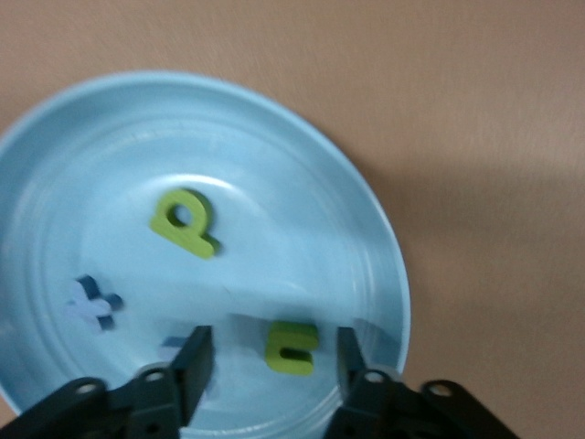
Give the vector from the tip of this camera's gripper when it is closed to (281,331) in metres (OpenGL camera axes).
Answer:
(0.004, 0.012, 0.000)

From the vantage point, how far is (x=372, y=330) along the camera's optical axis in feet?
0.52

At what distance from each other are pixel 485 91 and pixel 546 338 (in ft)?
0.39

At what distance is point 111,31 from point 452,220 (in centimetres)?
17.1

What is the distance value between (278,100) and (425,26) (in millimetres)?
66

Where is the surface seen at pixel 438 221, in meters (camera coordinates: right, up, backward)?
(0.064, 0.001, -0.158)

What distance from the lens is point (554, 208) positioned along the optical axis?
0.15 m

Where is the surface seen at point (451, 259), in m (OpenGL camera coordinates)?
(0.071, -0.016, -0.161)

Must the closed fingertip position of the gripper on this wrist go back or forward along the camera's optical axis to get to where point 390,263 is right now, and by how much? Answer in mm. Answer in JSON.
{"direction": "back", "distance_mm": 26}

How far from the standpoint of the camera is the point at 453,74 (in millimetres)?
144

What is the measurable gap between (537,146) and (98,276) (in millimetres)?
210

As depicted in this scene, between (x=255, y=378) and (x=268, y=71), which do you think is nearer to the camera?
(x=268, y=71)

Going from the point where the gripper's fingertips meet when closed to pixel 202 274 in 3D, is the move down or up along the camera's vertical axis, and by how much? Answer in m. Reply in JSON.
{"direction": "up", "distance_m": 0.038}

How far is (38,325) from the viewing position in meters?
0.18

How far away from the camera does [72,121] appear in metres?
0.14

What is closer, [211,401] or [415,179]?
[415,179]

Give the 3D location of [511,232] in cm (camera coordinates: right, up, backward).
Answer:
(9.6, -0.4, -15.6)

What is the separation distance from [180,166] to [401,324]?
11.6 cm

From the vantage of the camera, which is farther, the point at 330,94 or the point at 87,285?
the point at 87,285

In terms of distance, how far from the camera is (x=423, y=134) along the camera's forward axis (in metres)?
0.15

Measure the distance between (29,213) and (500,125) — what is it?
0.702ft

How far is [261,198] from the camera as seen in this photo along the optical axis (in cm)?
15.9

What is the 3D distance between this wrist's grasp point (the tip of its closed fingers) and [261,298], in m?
0.03

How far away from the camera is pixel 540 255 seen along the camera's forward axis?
0.515ft

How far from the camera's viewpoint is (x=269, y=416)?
0.18 metres
